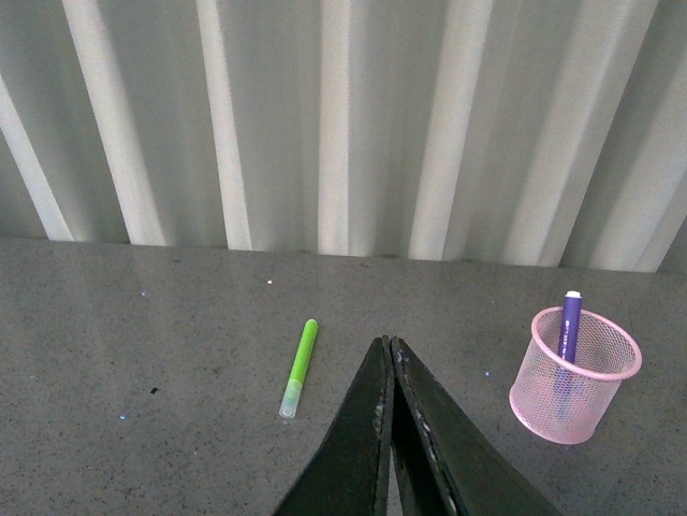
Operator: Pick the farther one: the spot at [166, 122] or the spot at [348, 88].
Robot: The spot at [166, 122]
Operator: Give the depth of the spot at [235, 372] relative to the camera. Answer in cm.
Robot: 46.0 cm
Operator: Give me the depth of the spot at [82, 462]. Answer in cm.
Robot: 36.5 cm
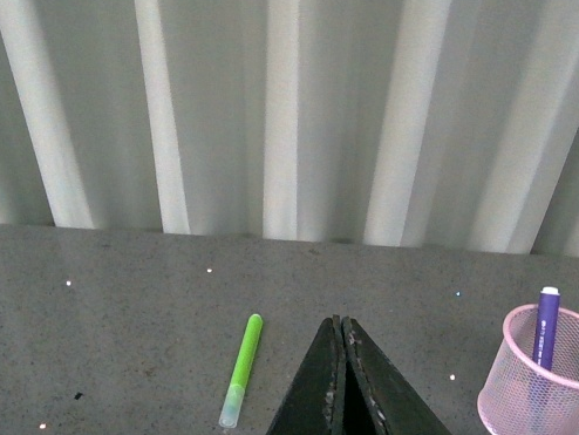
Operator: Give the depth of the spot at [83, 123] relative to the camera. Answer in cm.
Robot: 60.7 cm
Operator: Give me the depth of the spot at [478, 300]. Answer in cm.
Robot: 56.2 cm
